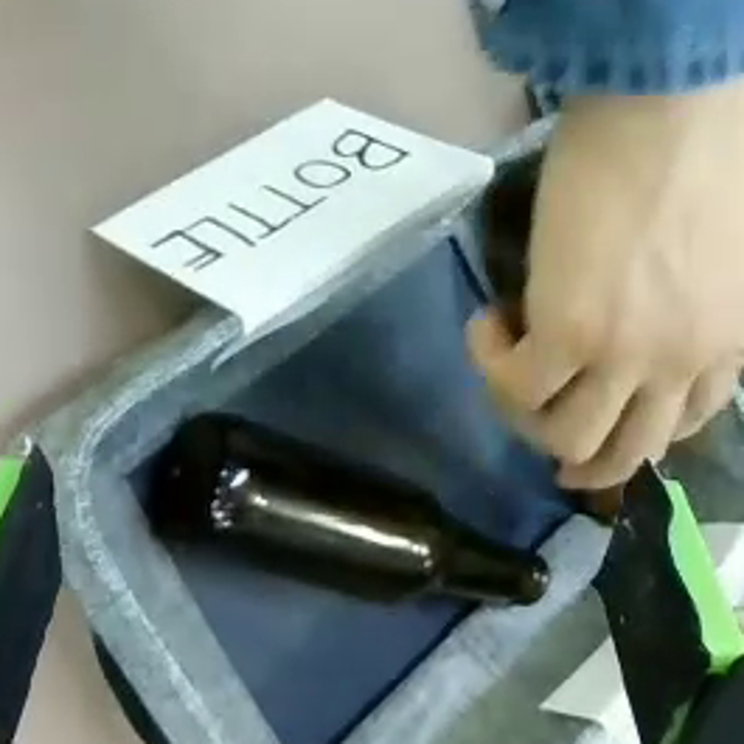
Could you tell me the width of the brown bottle seen at <245, 489>? No need to be exact. Write numbers in words. Forty-six millimetres
Please report the distance between the lens and the brown bottle seen at <245, 489>. No need to be exact. Write numbers in words. Three hundred thirty-six millimetres
